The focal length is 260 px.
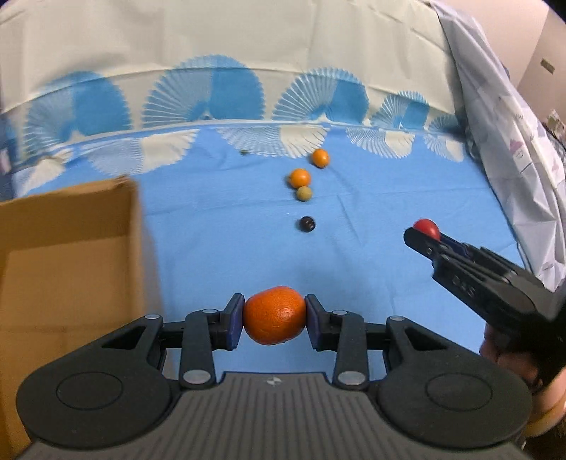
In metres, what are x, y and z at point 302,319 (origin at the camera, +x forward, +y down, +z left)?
(0.128, 0.042, -0.013)

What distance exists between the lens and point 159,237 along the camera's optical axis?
0.367 m

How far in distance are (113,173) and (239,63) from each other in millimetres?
334

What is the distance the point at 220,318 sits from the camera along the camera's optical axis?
10.5 cm

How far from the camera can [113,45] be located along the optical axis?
32.2cm

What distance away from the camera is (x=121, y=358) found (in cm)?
6.1

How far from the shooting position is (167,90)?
440 millimetres

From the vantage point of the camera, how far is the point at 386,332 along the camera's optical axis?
93 mm

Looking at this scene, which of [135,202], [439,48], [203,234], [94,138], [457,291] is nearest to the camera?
[457,291]

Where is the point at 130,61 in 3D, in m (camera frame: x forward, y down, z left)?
(0.363, -0.338, 0.280)

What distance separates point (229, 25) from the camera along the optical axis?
0.389m

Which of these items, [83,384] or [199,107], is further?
[199,107]

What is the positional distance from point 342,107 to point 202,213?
461mm

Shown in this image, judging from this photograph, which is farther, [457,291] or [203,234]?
[203,234]

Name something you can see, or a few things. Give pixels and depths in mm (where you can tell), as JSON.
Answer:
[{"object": "dark round fruit", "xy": [307, 224], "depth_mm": 413}, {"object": "cardboard box", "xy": [67, 262], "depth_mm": 280}, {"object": "tomato", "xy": [427, 226], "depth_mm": 226}, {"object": "yellow-green fruit", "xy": [304, 194], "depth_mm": 445}, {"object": "grey draped sheet", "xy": [502, 116]}]

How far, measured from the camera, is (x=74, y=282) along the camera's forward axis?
269 millimetres

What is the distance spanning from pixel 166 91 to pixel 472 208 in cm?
78.5

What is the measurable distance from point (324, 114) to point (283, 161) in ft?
0.728
